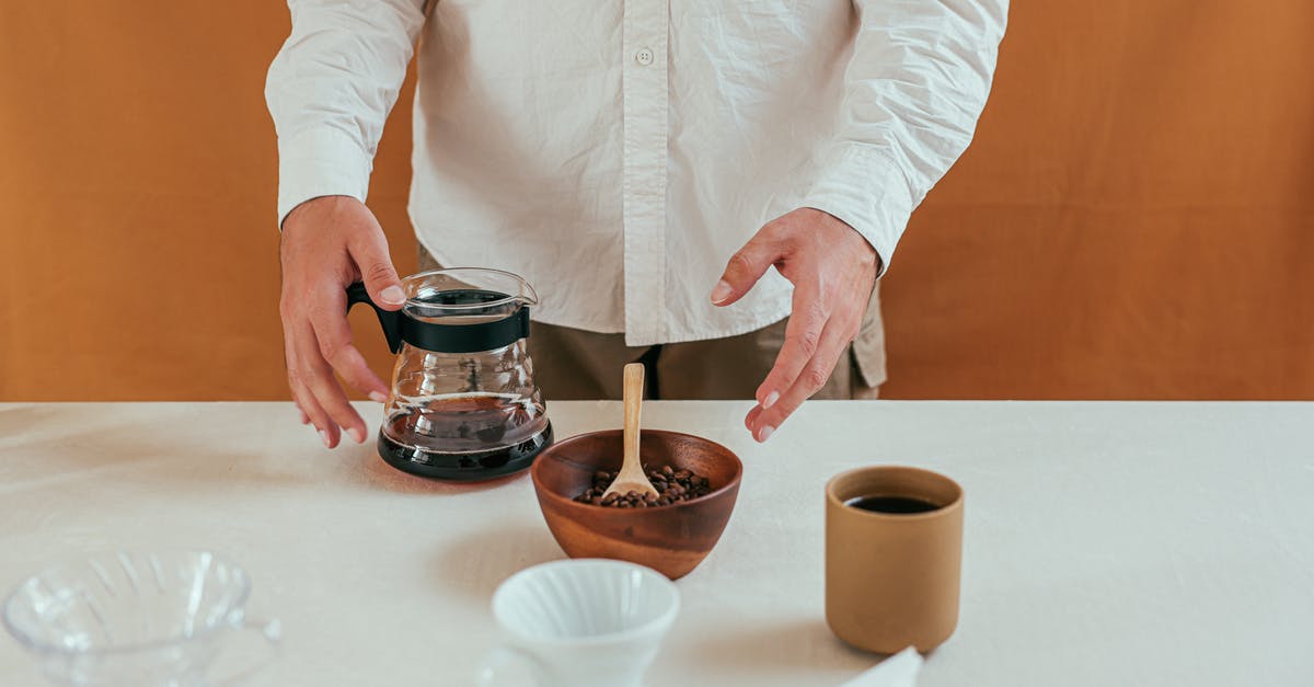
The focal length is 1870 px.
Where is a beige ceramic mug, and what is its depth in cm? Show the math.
Location: (892, 558)
Endpoints: (891, 653), (895, 466)
Size in pixels = √((895 − 891)² + (653 − 466)²) = 187 px
Physical size ≈ 9.9 cm
Depth = focal length × physical size ÷ size in pixels = 1870 × 9.9 ÷ 187 = 99.0 cm
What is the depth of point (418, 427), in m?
1.236
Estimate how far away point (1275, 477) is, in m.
1.221
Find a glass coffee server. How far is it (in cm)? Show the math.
Location: (460, 375)
Endpoints: (454, 267), (468, 478)
Size in pixels = √((468 − 454)² + (478 − 267)²) = 211 px
Physical size ≈ 13.9 cm
Depth = focal length × physical size ÷ size in pixels = 1870 × 13.9 ÷ 211 = 123.2 cm
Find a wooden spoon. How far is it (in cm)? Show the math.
Location: (631, 438)
Endpoints: (629, 492), (635, 364)
Size in pixels = √((635 − 629)² + (492 − 364)²) = 128 px
Physical size ≈ 7.8 cm
Depth = focal length × physical size ÷ size in pixels = 1870 × 7.8 ÷ 128 = 114.0 cm
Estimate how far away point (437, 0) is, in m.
1.498
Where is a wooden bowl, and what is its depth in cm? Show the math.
Location: (637, 527)
Endpoints: (534, 490), (732, 508)
Size in pixels = √((732 − 534)² + (508 − 490)²) = 199 px
Physical size ≈ 11.3 cm
Depth = focal length × physical size ÷ size in pixels = 1870 × 11.3 ÷ 199 = 106.2 cm
